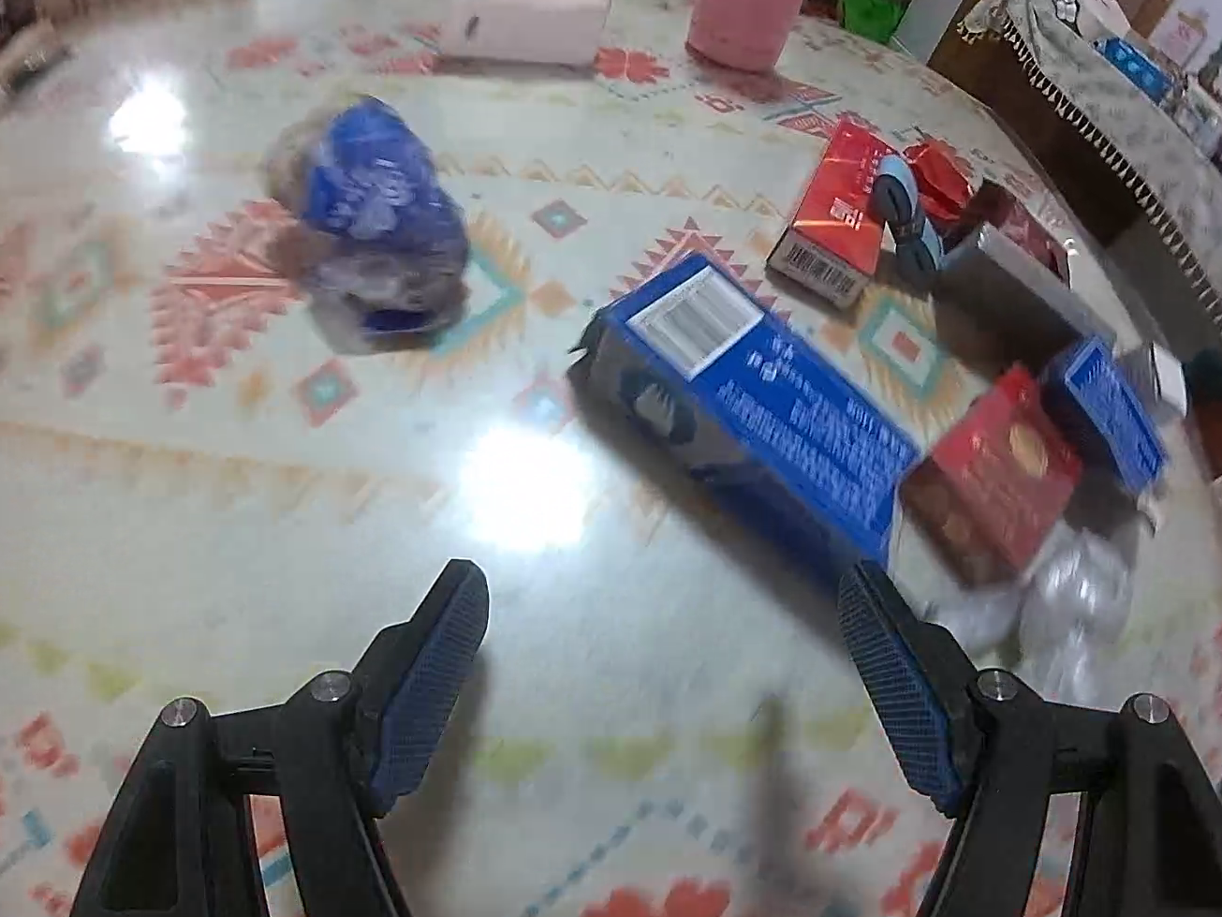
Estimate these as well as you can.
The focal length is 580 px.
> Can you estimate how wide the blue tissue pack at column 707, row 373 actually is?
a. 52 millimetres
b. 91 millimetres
a.
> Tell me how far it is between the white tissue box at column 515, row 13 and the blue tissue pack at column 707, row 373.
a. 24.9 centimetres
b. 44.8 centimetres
a.
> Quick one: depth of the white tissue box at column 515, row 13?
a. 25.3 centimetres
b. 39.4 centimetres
a.
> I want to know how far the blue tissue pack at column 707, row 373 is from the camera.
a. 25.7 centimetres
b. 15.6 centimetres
b.
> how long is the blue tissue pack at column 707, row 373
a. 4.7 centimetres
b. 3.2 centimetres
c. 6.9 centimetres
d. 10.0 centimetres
d.
